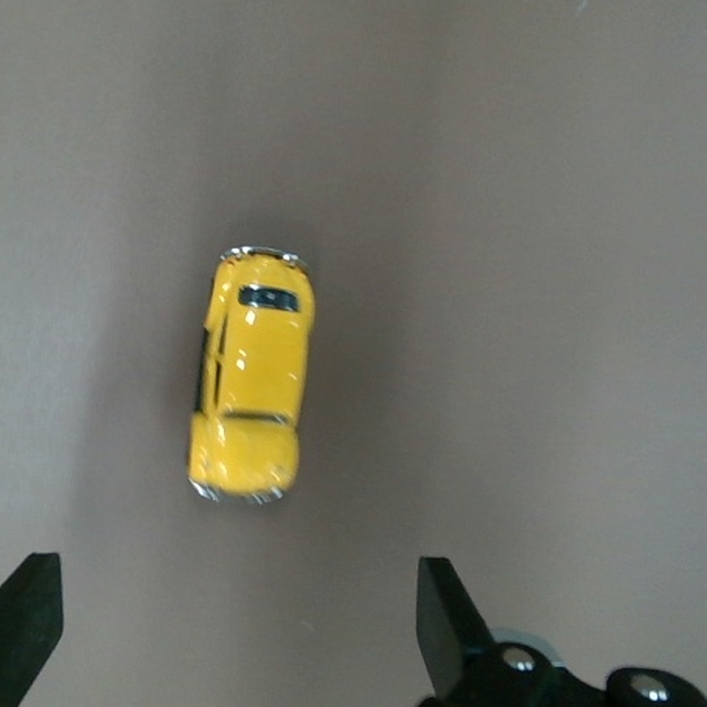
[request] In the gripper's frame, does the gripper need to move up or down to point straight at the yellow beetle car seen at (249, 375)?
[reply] Up.
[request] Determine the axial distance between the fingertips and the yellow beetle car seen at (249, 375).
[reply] Around 3.1 inches.
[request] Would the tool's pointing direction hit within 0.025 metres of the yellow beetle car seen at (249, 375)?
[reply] No.
